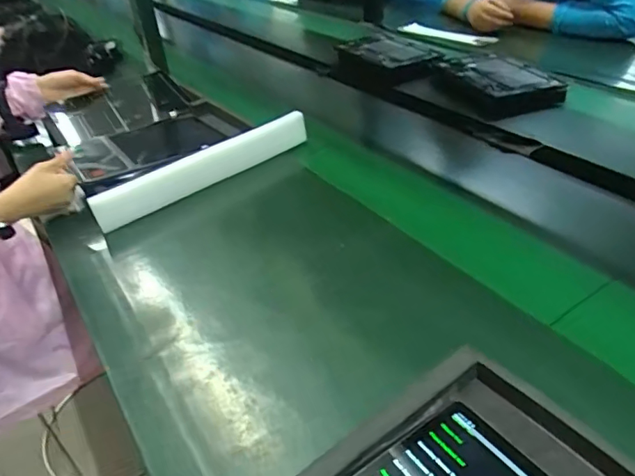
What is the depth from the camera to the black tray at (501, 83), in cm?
106.8
